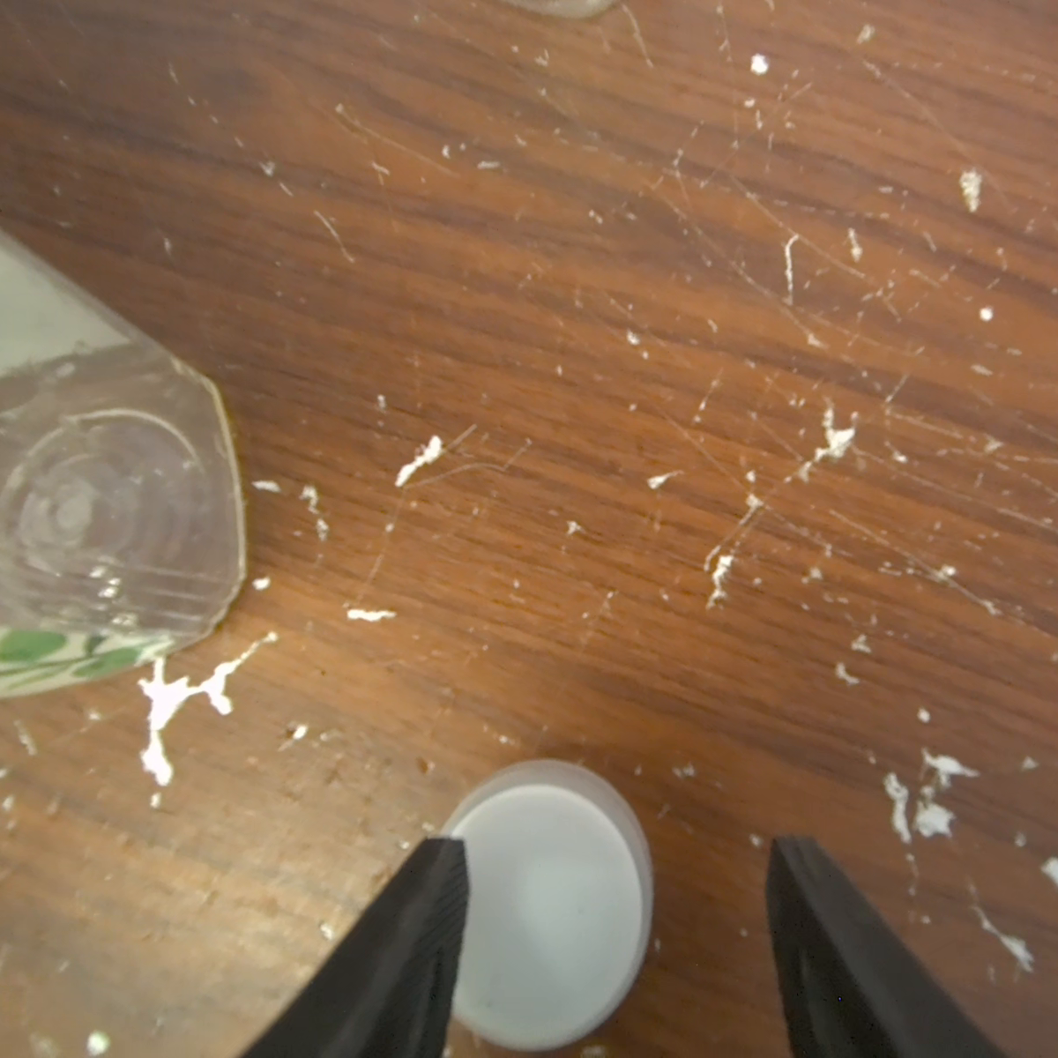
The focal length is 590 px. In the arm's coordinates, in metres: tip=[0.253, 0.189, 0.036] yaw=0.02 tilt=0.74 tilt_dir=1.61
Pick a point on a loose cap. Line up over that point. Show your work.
Loose cap: at (549, 902)
Going straight down, the gripper lands at: (595, 870)
Error right in the image ~ -0.007 m
Error up in the image ~ -0.004 m
Image right, in the arm's axes = (cos(yaw), sin(yaw)) = (cos(0.02), sin(0.02)) = (1.000, 0.020)
Image up, in the arm's axes = (-sin(yaw), cos(yaw)) = (-0.020, 1.000)
Move = error right * image right + error up * image up = -0.007 * (1.000, 0.020) + (-0.004) * (-0.020, 1.000) = (-0.007, -0.004) m
Target = tip + move = (0.253, 0.189) + (-0.007, -0.004) = (0.246, 0.185) m
Distance to move = sqrt((-0.007)**2 + (-0.004)**2) = 0.008 m
Already lined up (within 0.02 m)? 0.008 < 0.02, so yes
